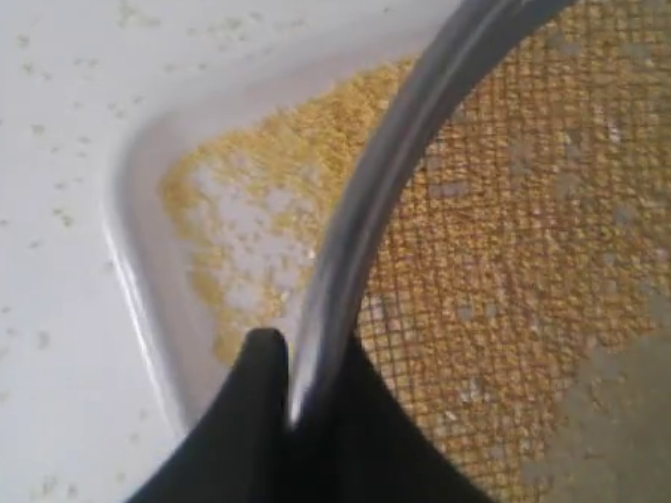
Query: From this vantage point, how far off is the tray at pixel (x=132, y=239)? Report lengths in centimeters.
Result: Roughly 21.9 centimeters from the viewpoint.
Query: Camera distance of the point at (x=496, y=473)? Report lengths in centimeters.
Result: The camera is 21.9 centimeters from the point at (x=496, y=473).
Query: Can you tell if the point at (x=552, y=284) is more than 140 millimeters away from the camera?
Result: yes
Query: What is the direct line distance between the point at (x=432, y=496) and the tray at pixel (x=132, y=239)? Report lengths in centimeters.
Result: Somewhere around 16.3 centimeters.
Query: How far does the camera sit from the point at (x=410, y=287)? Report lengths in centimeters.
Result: I'd say 21.6 centimeters.
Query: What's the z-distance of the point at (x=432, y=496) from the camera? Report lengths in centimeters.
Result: Its depth is about 7.5 centimeters.
